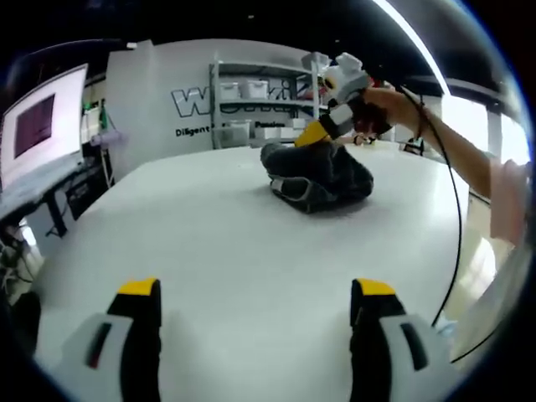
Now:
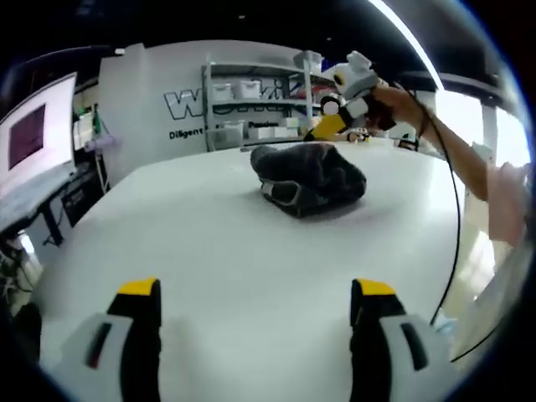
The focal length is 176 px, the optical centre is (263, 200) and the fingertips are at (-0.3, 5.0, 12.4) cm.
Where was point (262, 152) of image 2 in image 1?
[272, 148]
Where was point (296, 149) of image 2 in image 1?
[306, 146]
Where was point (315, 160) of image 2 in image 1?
[326, 156]
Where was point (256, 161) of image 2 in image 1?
[266, 157]
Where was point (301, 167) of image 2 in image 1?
[311, 164]
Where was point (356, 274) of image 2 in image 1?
[356, 273]
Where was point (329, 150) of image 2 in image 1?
[339, 148]
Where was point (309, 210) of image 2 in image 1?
[319, 206]
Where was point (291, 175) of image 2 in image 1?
[301, 171]
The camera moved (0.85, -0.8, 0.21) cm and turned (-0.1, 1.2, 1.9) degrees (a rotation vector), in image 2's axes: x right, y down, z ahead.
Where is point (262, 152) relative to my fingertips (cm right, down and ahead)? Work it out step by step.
Same point in image 1: (272, 148)
Lens distortion: small
Without the rotation = (272, 148) rotated by (0.1, -1.2, -1.9) degrees = (267, 147)
Parallax in x = 267 − 262 = 5 px, too small to triangulate
Depth by eye ≈ 31.0 cm
Right of the camera ≈ -0.1 cm
Down from the camera ≈ -8.8 cm
From the fingertips = (right, down, depth) − fingertips = (-0.1, -8.8, 31.0) − (-0.3, 5.0, 12.4) = (0.2, -13.8, 18.6) cm
Is that point where the fingertips would close? no
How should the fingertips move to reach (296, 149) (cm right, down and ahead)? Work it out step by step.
Same point in image 1: (306, 146)
Lens distortion: small
Without the rotation = (306, 146) rotated by (0.1, -1.2, -1.9) degrees = (300, 145)
Parallax in x = 300 − 296 = 4 px, too small to triangulate
Depth by eye ≈ 24.1 cm
Right of the camera ≈ 4.7 cm
Down from the camera ≈ -7.3 cm
From the fingertips = (right, down, depth) − fingertips = (4.7, -7.3, 24.1) − (-0.3, 5.0, 12.4) = (5.0, -12.3, 11.7) cm
Is that point where the fingertips would close? no
